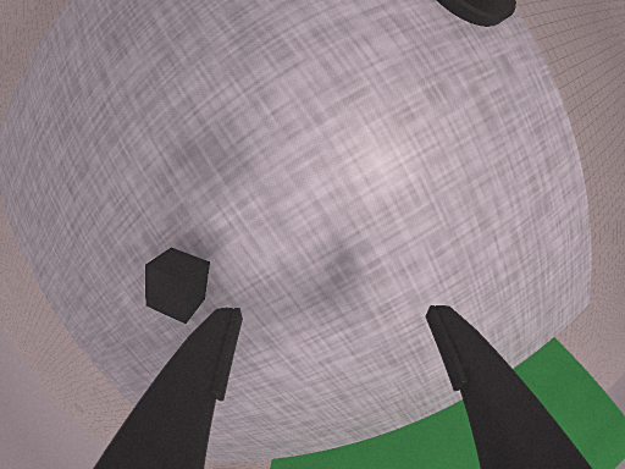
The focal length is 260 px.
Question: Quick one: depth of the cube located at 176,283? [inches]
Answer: It's about 6.6 in away.

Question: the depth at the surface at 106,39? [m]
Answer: The surface at 106,39 sits about 0.143 m away.

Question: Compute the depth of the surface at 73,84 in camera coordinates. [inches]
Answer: 6.1 in, roughly.

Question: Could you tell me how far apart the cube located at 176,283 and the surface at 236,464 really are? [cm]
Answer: I'd say 244.6 cm.

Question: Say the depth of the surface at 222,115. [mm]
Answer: Maybe 169 mm.

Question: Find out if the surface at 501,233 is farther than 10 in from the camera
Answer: No

